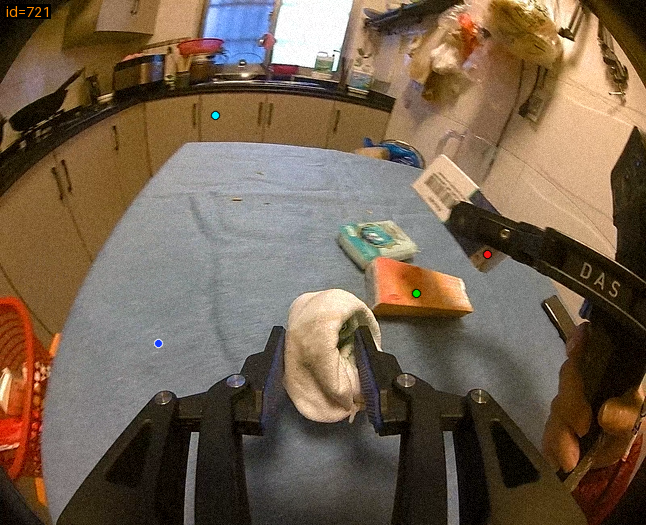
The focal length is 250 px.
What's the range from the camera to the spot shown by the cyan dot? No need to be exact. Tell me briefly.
The spot shown by the cyan dot sits about 1.08 m away.
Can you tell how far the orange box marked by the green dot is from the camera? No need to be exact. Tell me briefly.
Around 0.20 m.
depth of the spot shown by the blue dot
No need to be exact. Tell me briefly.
About 0.15 m from the camera.
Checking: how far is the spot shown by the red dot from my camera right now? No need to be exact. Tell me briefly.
It's 0.12 m away.
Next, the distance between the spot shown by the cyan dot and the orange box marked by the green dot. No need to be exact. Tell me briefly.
Just about 1.40 m.
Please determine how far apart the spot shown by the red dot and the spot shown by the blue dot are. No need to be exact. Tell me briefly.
0.23 m
